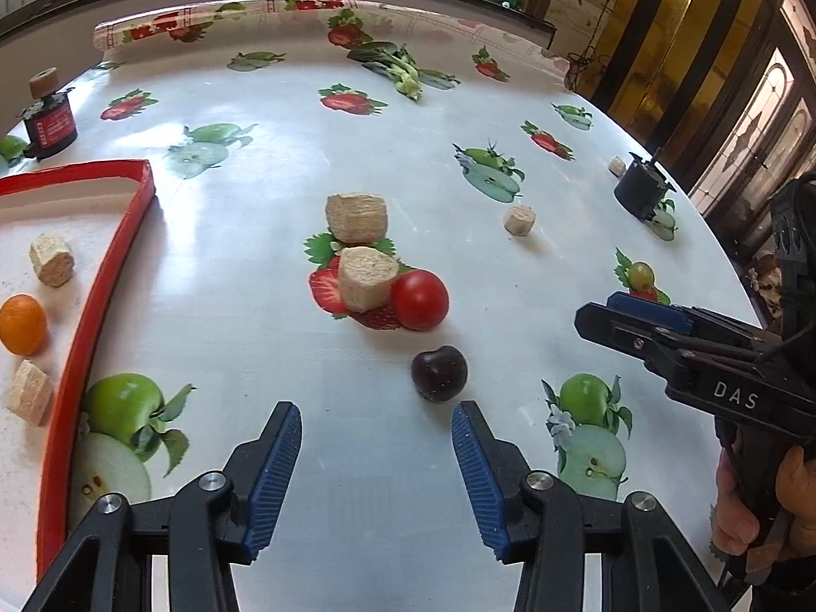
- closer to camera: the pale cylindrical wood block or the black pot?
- the pale cylindrical wood block
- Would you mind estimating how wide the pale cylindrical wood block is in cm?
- 2.7cm
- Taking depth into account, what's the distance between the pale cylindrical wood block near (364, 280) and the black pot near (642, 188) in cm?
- 38.5cm
